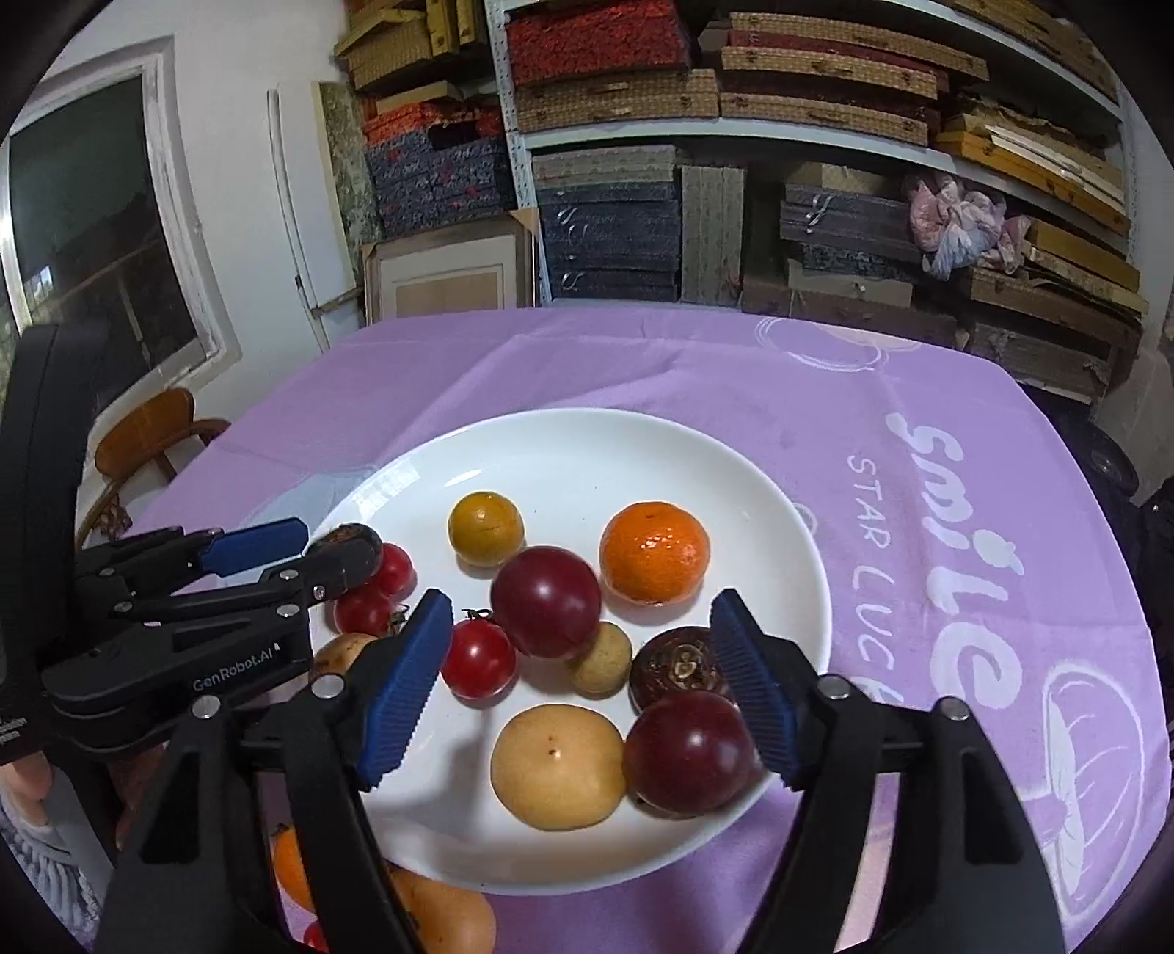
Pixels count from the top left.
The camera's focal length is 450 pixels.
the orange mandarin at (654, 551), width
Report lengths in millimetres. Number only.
47
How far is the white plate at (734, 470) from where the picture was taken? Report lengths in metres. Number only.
0.227
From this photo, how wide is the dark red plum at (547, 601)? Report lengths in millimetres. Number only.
38
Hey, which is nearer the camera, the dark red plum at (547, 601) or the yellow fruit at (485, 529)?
dark red plum
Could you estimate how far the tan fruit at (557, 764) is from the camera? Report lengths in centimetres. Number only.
11.7
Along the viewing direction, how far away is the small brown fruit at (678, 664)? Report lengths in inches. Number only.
5.9
